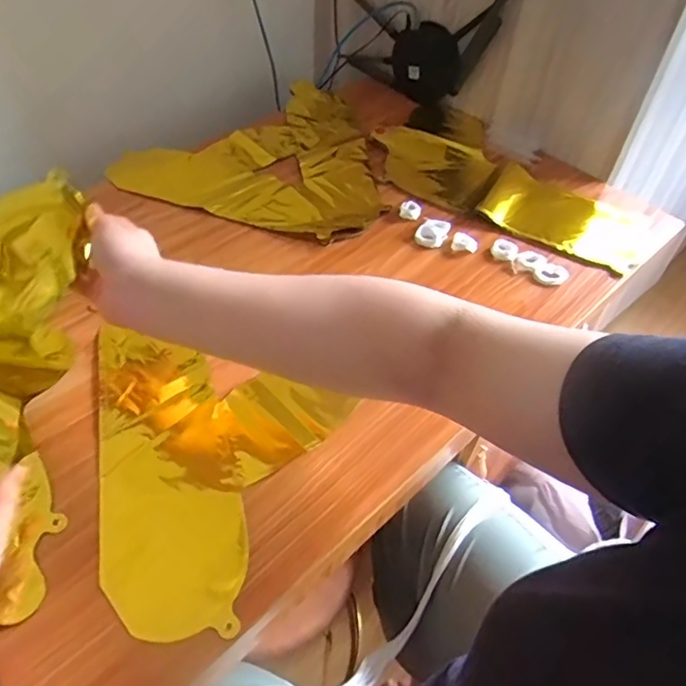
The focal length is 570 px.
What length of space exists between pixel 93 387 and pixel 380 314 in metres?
0.298

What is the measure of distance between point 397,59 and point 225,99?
31.1 centimetres

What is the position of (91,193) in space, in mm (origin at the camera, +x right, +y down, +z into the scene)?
(-337, -200, 749)

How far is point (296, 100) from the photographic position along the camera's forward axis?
2.996ft

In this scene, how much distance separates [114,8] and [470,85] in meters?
0.607

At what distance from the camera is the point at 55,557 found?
17.17 inches

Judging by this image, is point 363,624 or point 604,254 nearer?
point 604,254

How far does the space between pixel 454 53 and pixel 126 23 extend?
1.830 ft

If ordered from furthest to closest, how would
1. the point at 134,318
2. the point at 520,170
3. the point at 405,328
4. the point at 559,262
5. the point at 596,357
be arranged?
1. the point at 520,170
2. the point at 559,262
3. the point at 134,318
4. the point at 405,328
5. the point at 596,357

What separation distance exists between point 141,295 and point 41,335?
0.662 ft

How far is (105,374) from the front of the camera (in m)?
0.551

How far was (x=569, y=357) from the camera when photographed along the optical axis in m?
0.359

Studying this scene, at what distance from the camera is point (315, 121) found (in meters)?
0.878

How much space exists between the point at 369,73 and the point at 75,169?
23.97 inches

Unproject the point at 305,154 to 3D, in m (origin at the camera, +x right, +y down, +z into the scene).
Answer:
(-0.053, -0.268, 0.799)

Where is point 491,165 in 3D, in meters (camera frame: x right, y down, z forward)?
(0.207, -0.249, 0.795)

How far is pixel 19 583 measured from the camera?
416 millimetres

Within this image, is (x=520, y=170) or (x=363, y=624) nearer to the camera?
(x=520, y=170)

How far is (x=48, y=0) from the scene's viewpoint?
934 mm

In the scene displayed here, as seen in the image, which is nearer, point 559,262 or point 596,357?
point 596,357

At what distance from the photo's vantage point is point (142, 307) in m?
0.429

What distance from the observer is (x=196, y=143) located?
1072mm

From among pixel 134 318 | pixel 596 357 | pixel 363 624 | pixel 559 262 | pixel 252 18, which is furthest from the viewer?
pixel 363 624
